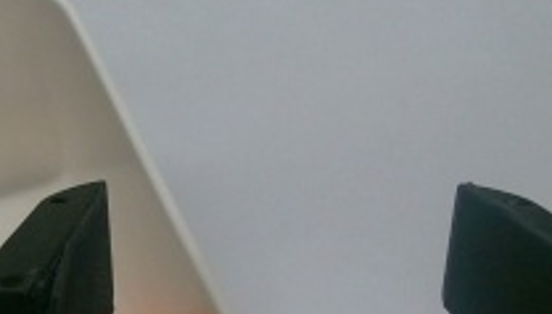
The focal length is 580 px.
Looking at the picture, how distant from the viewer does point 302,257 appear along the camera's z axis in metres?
0.255

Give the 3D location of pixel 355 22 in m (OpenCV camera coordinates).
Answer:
(0.045, -0.078, 0.350)

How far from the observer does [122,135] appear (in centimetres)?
15.8

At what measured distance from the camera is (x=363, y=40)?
34.2 cm

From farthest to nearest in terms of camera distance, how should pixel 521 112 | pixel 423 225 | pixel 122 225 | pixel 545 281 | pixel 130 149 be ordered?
pixel 521 112 > pixel 423 225 > pixel 122 225 > pixel 130 149 > pixel 545 281

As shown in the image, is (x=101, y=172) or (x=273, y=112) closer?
(x=101, y=172)

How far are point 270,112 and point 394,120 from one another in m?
0.067

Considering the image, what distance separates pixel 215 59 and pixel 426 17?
139mm

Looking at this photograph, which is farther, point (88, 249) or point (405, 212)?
point (405, 212)

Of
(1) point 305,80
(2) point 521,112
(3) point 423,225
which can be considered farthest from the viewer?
(2) point 521,112

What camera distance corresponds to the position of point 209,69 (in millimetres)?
304

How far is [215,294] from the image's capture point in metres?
0.133

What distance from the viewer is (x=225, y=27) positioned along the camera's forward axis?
324 mm

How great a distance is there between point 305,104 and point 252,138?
3.8 centimetres

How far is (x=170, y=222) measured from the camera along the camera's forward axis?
0.470 ft

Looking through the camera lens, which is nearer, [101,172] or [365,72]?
[101,172]

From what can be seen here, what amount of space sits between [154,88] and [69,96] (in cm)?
9.2

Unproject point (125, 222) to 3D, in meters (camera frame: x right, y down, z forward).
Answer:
(-0.051, 0.022, 0.188)

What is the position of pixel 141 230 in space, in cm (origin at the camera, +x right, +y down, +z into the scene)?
(-4.2, 2.3, 17.2)

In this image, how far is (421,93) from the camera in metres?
0.329

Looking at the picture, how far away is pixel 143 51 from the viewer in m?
0.302

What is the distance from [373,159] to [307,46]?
0.078 meters
